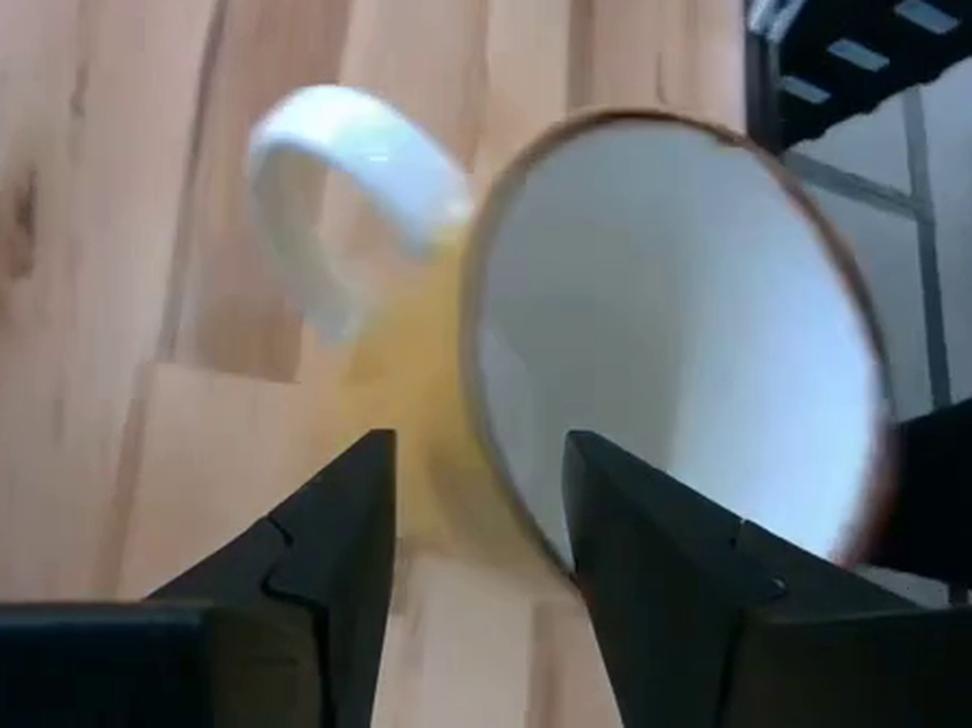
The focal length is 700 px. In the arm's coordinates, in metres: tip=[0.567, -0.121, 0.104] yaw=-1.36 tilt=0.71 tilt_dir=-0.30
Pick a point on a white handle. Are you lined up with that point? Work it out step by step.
White handle: at (332, 128)
Going straight down, the gripper lands at: (491, 466)
Error right in the image ~ -0.026 m
Error up in the image ~ 0.057 m
Image right, in the arm's axes = (cos(yaw), sin(yaw)) = (cos(-1.36), sin(-1.36)) = (0.209, -0.978)
Image up, in the arm's axes = (-sin(yaw), cos(yaw)) = (0.978, 0.209)
Move = error right * image right + error up * image up = -0.026 * (0.209, -0.978) + 0.057 * (0.978, 0.209) = (0.050, 0.037) m
Target = tip + move = (0.567, -0.121) + (0.050, 0.037) = (0.617, -0.084) m
Length of the move = sqrt(0.050**2 + 0.037**2) = 0.062 m
Lined up (within 0.02 m)? 0.062 >= 0.02, so no
